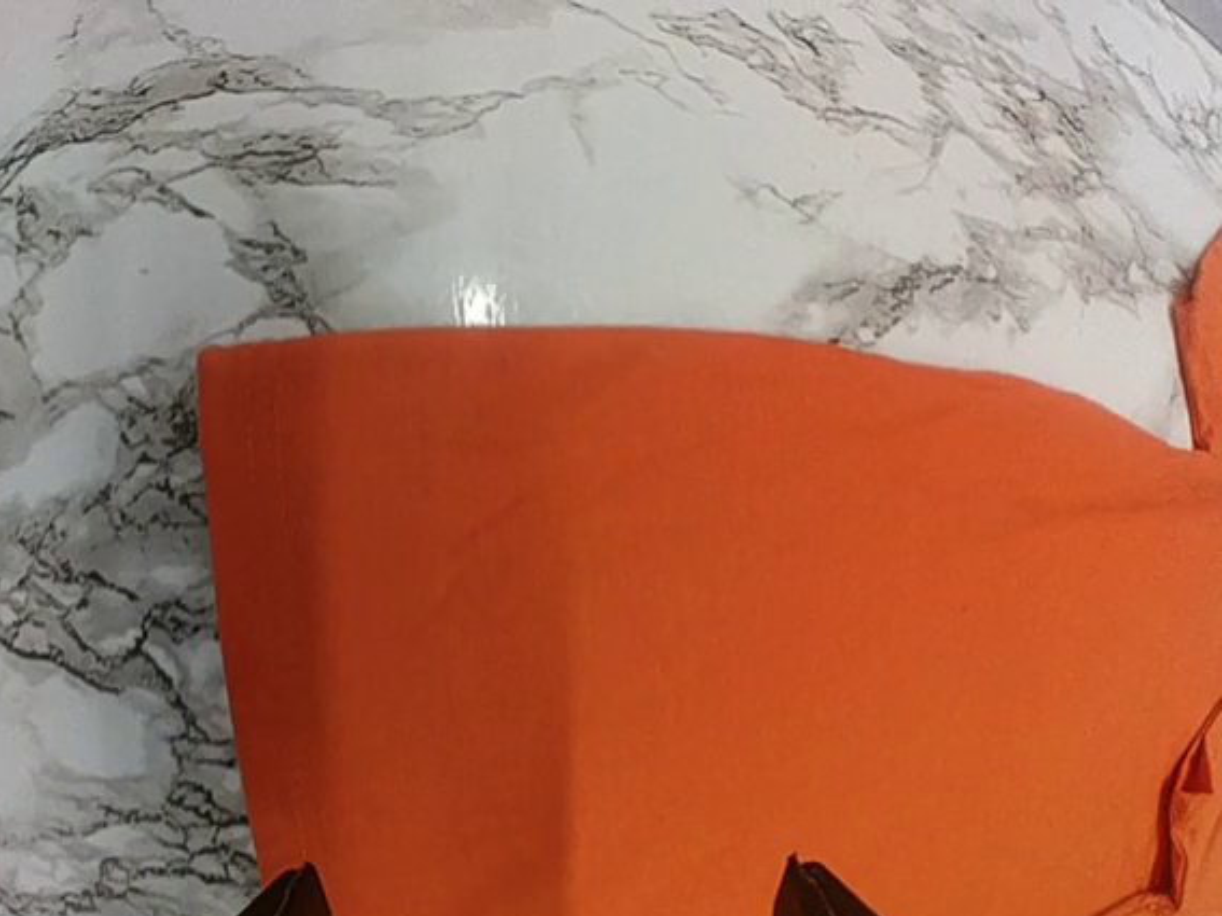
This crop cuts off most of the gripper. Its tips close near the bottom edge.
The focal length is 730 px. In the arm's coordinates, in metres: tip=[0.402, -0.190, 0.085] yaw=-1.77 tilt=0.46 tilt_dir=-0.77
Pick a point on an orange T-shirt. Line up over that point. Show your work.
Orange T-shirt: pixel (611, 619)
Where the gripper would land: (472, 744)
Offset right in the picture ~ 0.034 m
Offset up in the picture ~ 0.027 m
Picture right, in the arm's axes = (cos(yaw), sin(yaw)) = (cos(-1.77), sin(-1.77)) = (-0.198, -0.980)
Picture up, in the arm's axes = (-sin(yaw), cos(yaw)) = (0.980, -0.198)
Move = offset right * picture right + offset up * picture up = 0.034 * (-0.198, -0.980) + 0.027 * (0.980, -0.198) = (0.020, -0.039) m
New position = tip + move = (0.402, -0.190) + (0.020, -0.039) = (0.422, -0.229) m
Length of the move = sqrt(0.020**2 + (-0.039)**2) = 0.044 m
Lined up to begin with (within 0.02 m)? 0.044 >= 0.02, so no
